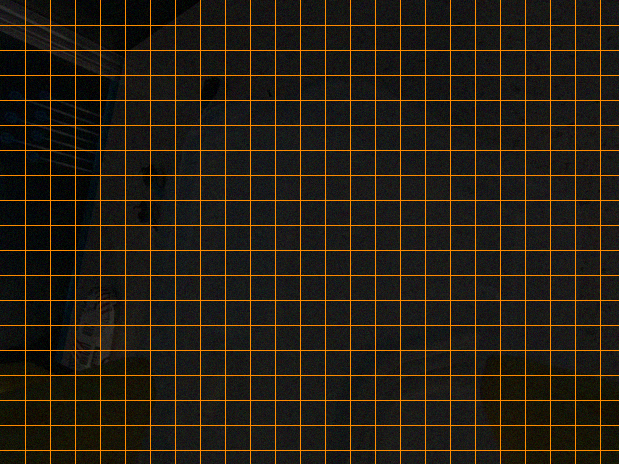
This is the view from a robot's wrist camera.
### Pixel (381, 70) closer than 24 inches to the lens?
Yes.

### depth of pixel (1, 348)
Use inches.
25.3 inches.

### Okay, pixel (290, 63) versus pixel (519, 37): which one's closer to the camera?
Pixel (519, 37).

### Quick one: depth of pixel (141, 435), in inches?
3.5 inches.

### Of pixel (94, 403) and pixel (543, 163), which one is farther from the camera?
Pixel (543, 163).

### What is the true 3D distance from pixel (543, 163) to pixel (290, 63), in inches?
9.6 inches.

